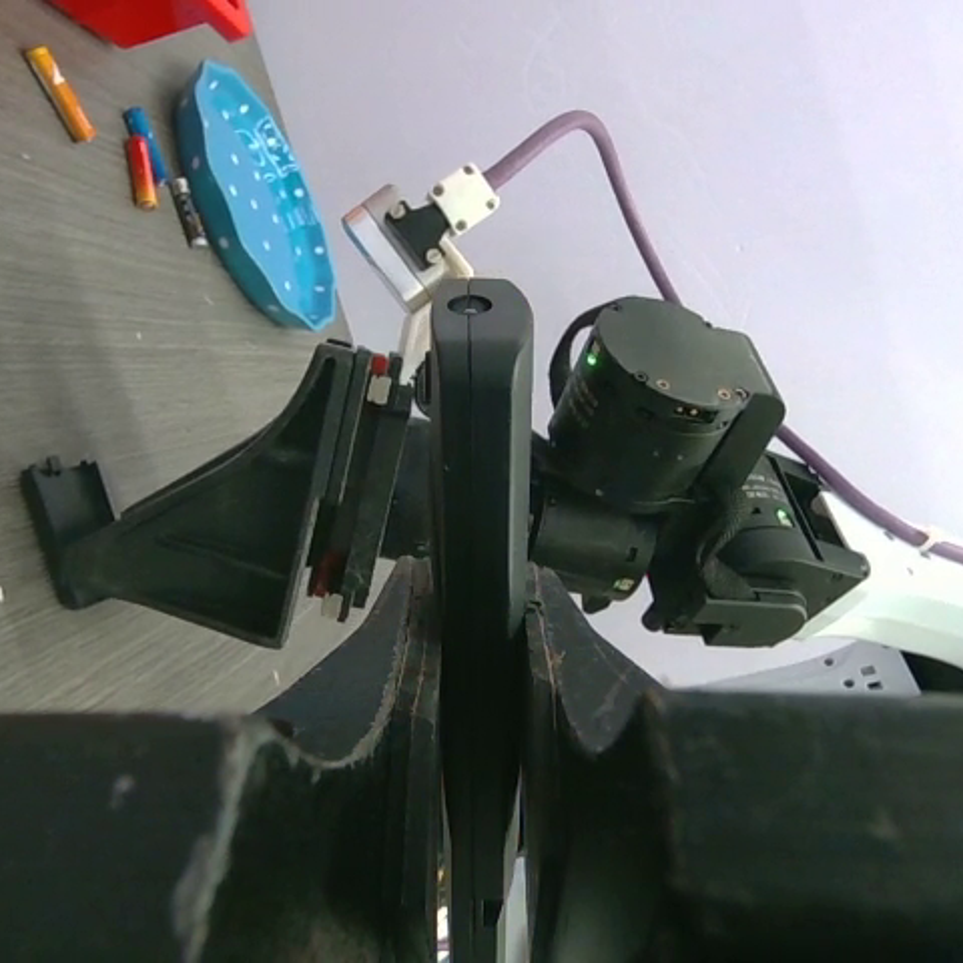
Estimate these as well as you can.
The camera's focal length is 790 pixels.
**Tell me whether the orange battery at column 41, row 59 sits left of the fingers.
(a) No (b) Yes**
(b) Yes

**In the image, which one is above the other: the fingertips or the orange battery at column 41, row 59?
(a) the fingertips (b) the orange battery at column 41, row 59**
(b) the orange battery at column 41, row 59

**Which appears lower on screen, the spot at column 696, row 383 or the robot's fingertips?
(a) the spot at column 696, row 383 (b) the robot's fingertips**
(b) the robot's fingertips

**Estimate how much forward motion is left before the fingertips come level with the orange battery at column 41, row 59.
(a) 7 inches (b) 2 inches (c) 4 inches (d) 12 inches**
(d) 12 inches

